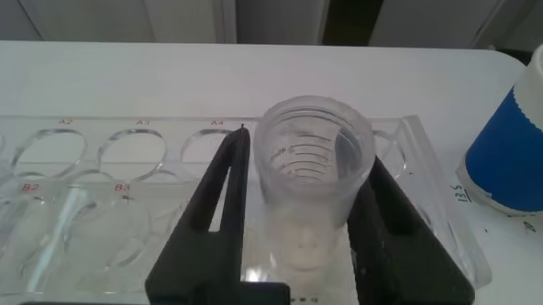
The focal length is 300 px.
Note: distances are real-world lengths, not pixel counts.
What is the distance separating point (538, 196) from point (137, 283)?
9.28 inches

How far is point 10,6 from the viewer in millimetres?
940

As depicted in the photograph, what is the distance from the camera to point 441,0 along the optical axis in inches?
43.85

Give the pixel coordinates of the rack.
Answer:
(87, 212)

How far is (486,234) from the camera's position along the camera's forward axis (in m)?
0.191

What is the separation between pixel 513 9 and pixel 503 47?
360mm

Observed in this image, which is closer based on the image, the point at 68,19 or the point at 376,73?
the point at 376,73

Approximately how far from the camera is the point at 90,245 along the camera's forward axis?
0.551ft

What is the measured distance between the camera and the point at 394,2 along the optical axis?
1.150 meters

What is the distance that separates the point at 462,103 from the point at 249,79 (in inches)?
7.53

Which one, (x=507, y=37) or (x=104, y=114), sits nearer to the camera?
(x=104, y=114)

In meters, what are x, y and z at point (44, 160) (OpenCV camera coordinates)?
(-0.156, 0.006, 0.201)

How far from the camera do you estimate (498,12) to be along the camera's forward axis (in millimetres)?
1087

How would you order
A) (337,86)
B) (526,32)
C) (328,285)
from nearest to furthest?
(328,285) < (337,86) < (526,32)

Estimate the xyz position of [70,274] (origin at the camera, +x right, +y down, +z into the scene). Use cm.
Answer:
(-11.0, 6.7, 16.0)

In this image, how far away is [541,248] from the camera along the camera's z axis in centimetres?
18.8

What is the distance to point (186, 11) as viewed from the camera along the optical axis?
2.618 ft

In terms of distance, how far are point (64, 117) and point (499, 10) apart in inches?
54.77
